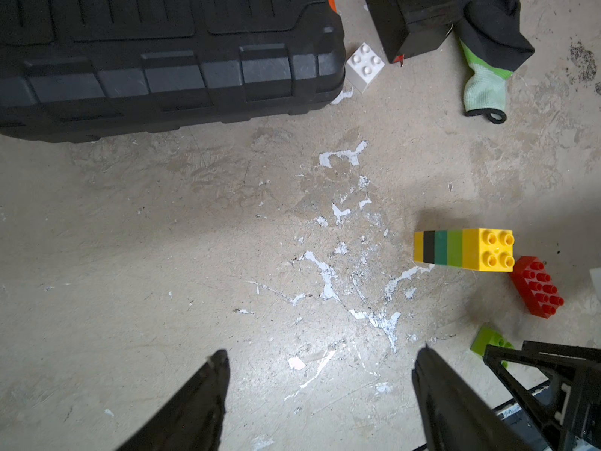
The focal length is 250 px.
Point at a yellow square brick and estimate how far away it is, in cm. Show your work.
Location: (487, 245)
Endpoints: (488, 229), (488, 271)
Size in the image = 271 - 229 = 42 px
Physical size ~ 3.1 cm
Depth = focal length * physical size / size in the image = 250 * 3.1 / 42 = 18.5 cm
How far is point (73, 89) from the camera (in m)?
0.167
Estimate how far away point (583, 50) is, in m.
0.374
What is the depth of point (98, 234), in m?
0.227
